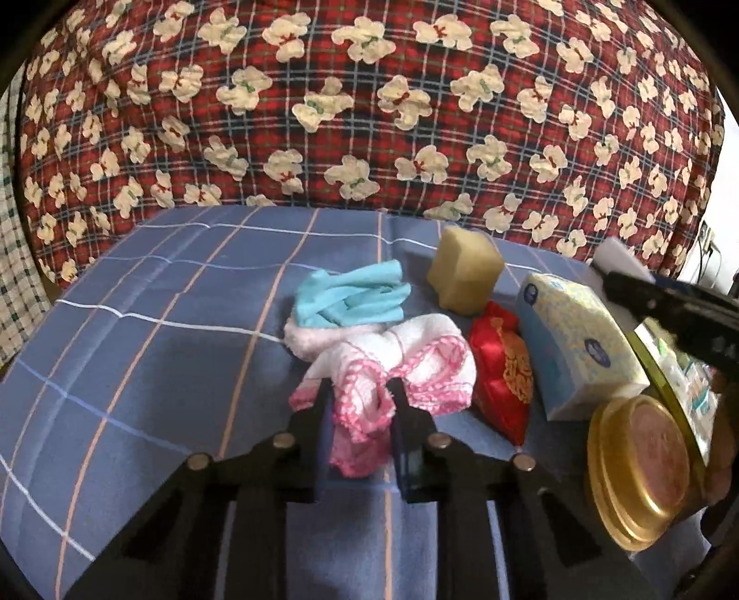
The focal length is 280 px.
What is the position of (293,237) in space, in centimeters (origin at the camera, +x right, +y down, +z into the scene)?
(-8.0, -9.3, 31.8)

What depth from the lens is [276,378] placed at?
166 millimetres

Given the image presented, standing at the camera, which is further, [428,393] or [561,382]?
[561,382]

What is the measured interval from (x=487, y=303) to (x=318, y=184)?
27.9 cm

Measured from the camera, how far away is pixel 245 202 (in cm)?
39.6

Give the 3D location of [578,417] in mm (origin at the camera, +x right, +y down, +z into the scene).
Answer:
(162, 76, 155)

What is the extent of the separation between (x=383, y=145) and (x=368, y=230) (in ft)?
0.390

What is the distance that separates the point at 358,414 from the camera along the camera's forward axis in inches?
4.12

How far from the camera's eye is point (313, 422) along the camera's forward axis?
8.4 cm

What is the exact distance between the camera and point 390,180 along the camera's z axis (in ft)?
1.176

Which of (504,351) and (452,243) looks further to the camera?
(452,243)

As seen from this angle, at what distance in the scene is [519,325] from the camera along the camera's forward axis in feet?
0.752

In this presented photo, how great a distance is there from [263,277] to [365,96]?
0.255m

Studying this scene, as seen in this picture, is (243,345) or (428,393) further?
(243,345)

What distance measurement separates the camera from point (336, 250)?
0.298m

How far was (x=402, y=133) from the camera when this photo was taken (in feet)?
1.012

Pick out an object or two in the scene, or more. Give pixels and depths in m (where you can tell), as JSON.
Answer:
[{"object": "folded teal cloth", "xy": [350, 300], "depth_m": 0.170}, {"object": "yellow sponge", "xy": [464, 273], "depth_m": 0.214}, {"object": "pink-edged white towel", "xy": [407, 364], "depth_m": 0.127}, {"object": "red satin pouch", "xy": [500, 374], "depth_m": 0.141}, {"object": "tissue pack", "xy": [577, 341], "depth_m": 0.153}, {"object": "round gold lid", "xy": [642, 466]}]

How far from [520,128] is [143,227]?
0.569 m
